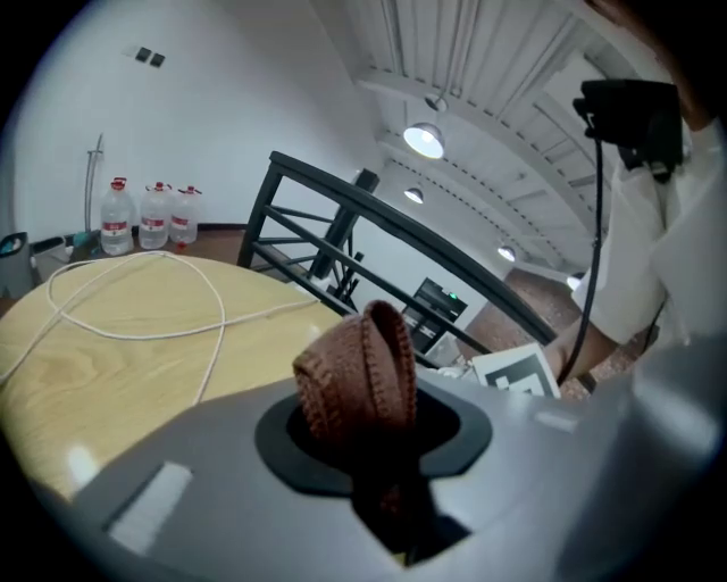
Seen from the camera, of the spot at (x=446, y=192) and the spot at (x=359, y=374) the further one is the spot at (x=446, y=192).
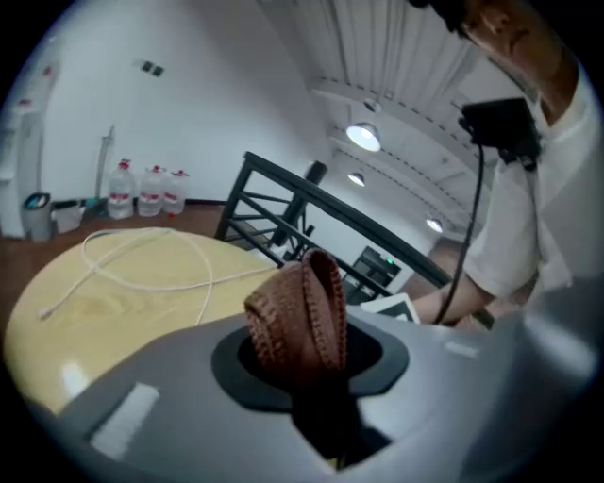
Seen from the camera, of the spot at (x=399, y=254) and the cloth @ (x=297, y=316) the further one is the spot at (x=399, y=254).
